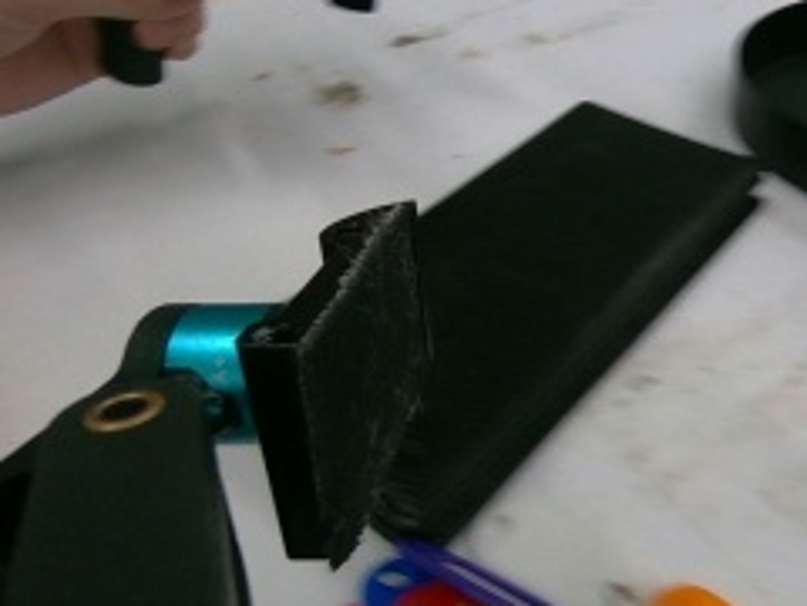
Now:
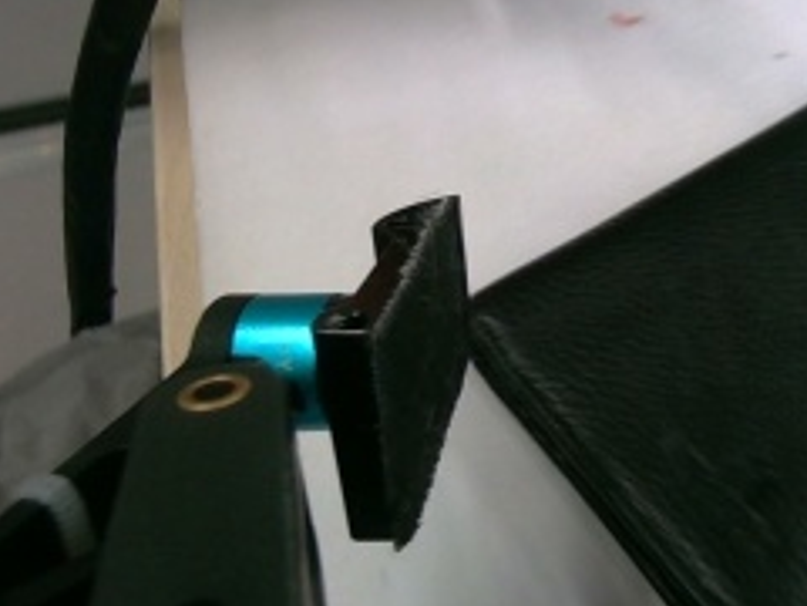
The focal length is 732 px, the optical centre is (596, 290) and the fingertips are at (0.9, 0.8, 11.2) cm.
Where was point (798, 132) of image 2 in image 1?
[474, 198]
